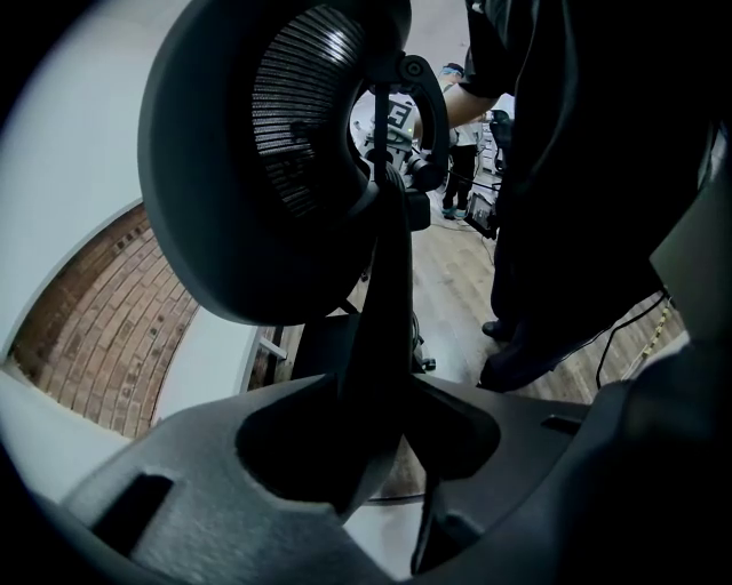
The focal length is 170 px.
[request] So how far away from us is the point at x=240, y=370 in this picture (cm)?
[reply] 42.1 cm
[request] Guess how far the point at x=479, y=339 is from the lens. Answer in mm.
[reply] 944 mm
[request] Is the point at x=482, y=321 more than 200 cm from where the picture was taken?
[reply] no
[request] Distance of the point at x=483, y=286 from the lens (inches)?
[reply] 46.2 in
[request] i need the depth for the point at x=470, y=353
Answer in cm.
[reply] 91.1 cm
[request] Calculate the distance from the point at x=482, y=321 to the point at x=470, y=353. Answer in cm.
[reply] 24.3 cm
